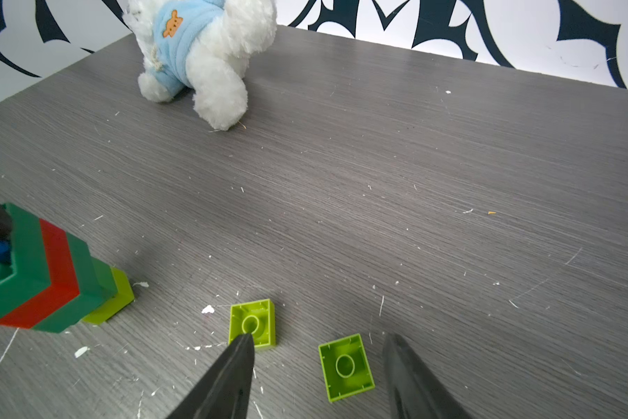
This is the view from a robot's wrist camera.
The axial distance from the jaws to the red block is 5.1 cm.
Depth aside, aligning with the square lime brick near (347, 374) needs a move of 1.6 cm right and 7.7 cm down.
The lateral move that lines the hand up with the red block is 17.2 cm left.
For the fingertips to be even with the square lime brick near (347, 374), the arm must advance 3.5 cm.
